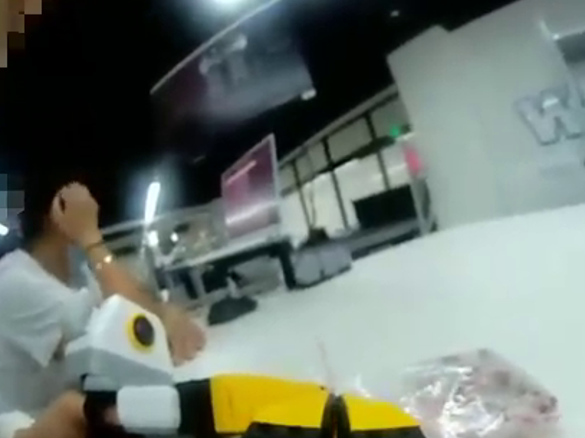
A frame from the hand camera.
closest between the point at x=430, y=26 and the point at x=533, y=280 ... The point at x=533, y=280
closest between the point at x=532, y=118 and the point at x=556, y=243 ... The point at x=556, y=243
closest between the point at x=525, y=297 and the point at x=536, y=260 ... The point at x=525, y=297
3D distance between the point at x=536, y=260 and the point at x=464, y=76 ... 2.75 metres
